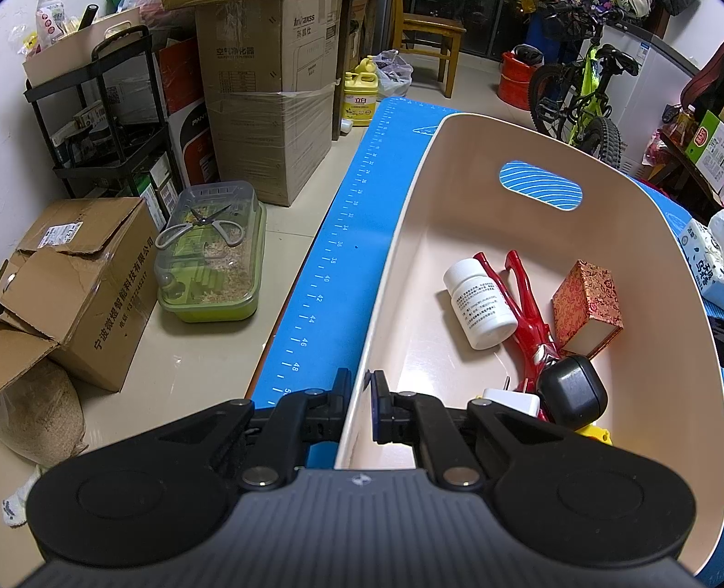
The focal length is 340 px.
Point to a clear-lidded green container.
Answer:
(209, 261)

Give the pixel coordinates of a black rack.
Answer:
(99,110)

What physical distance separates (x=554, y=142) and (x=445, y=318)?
0.554ft

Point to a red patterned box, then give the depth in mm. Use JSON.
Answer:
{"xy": [587, 302], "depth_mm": 206}

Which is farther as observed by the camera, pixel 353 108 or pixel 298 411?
pixel 353 108

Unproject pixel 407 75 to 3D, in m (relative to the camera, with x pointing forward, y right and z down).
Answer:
(1.409, 0.220, -1.058)

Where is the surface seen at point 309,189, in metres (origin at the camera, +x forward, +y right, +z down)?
(1.026, -0.164, -0.327)

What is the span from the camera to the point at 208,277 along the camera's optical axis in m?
0.665

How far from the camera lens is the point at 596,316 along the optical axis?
0.653 ft

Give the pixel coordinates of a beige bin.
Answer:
(407,216)

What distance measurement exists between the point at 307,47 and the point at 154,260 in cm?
63.7

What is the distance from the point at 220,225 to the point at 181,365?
32.0 cm

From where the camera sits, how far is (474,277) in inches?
9.25

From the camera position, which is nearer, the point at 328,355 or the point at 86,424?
the point at 328,355

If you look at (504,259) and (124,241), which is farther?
(124,241)

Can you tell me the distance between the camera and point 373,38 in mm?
1437

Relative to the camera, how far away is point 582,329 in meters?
0.210

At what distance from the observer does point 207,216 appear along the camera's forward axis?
0.707 m

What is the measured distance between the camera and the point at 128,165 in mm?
604

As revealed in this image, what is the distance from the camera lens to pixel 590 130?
651 mm

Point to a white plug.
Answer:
[511, 402]

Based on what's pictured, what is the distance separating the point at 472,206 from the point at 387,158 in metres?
0.142

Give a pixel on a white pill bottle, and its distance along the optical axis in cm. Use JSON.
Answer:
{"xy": [481, 304], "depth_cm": 21.9}
